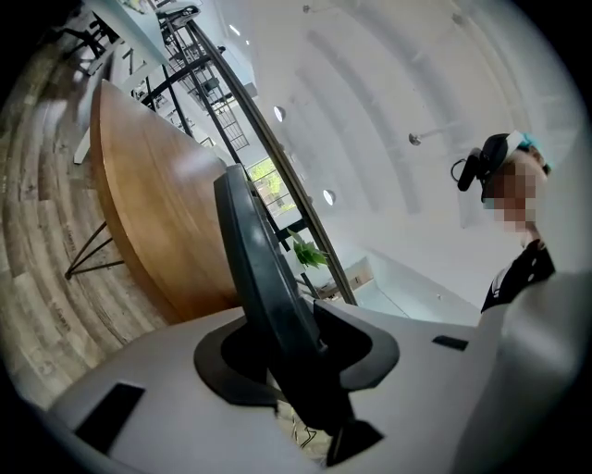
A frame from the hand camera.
the spot at pixel 286,170 camera range = 65.2 cm
closest to lens, the spot at pixel 308,246 or the spot at pixel 307,208 = the spot at pixel 308,246
more distant of the spot at pixel 341,281 / the spot at pixel 289,169 = the spot at pixel 341,281
camera depth of the spot at pixel 316,222 = 71.7 cm
distance the spot at pixel 307,208 to the spot at pixel 341,281 = 47.7 cm
straight-line distance the spot at pixel 289,169 to the spot at pixel 308,246 = 39.4 cm
